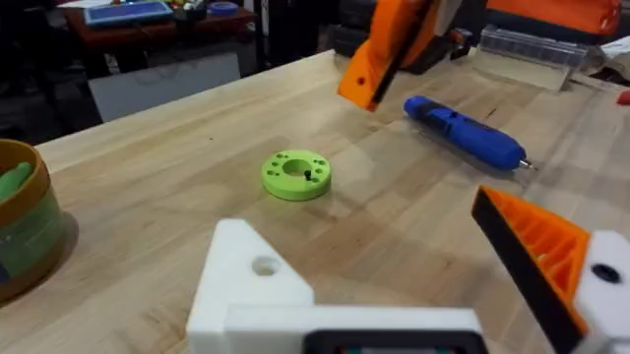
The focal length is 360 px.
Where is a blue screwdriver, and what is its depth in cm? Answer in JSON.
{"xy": [488, 144], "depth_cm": 49.2}
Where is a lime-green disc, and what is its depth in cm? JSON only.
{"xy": [289, 183], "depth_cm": 43.7}
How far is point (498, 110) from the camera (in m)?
0.654
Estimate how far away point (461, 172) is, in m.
0.499
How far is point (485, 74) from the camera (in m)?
0.795
